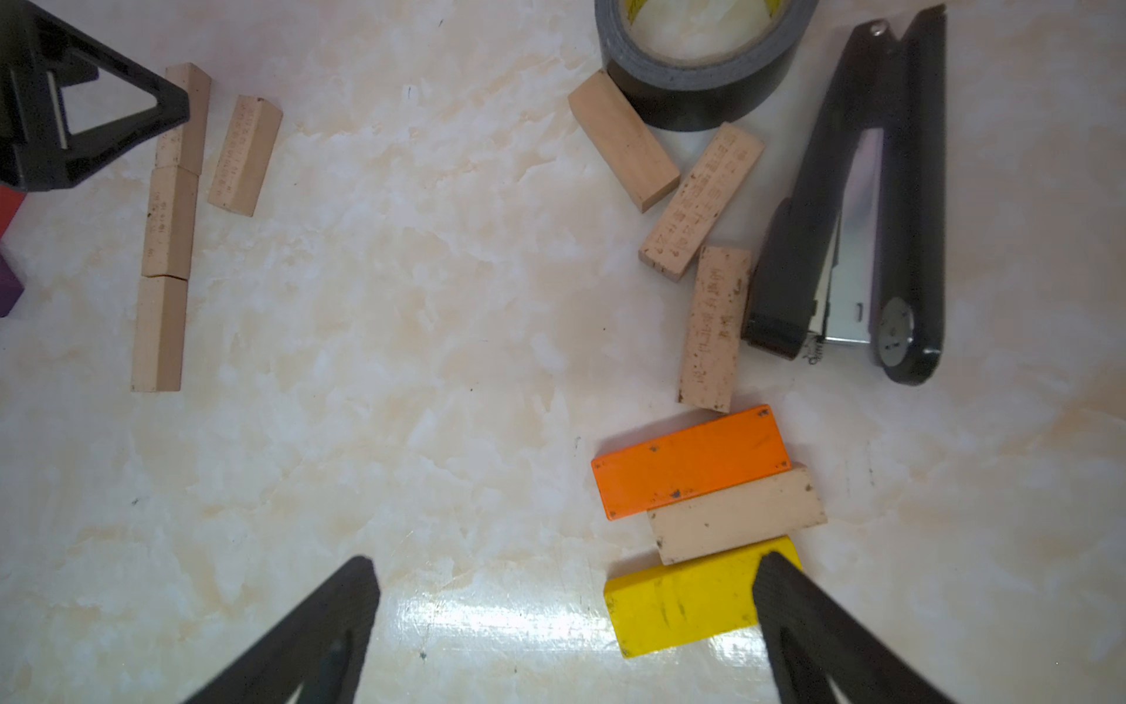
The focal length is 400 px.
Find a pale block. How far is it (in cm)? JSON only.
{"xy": [738, 515], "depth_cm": 18.3}
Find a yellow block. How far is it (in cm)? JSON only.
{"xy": [676, 600], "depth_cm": 18.4}
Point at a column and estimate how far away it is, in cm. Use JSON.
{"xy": [165, 232], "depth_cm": 28.0}
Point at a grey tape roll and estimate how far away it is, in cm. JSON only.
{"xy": [694, 80], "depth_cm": 19.2}
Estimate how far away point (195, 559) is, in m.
0.26
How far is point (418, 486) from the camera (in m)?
0.23
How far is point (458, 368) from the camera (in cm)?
23.7
